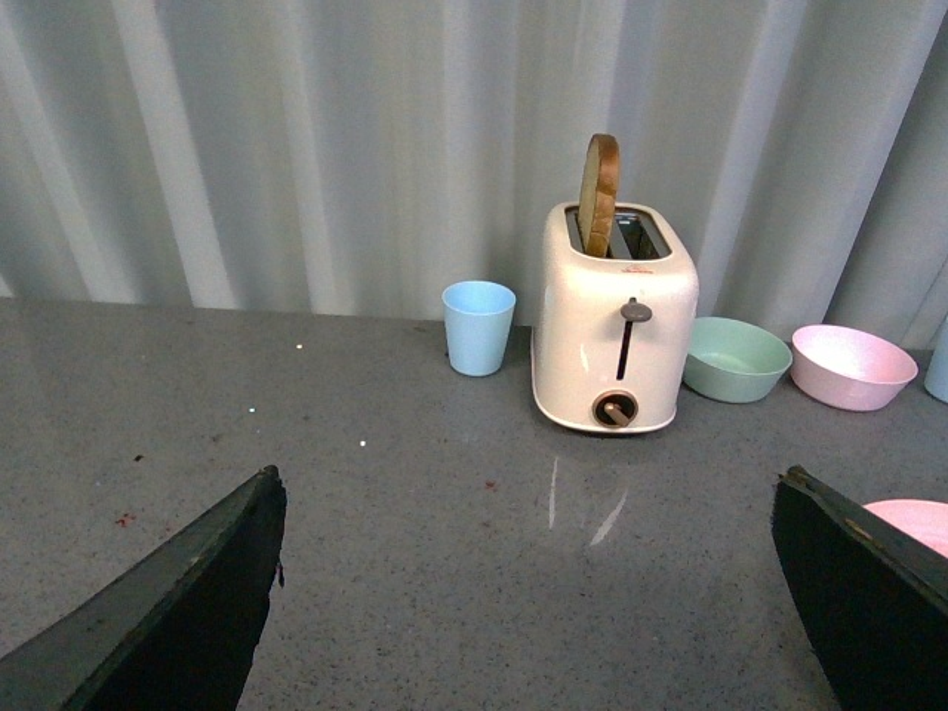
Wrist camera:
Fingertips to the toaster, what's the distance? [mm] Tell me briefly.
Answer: 398 millimeters, roughly.
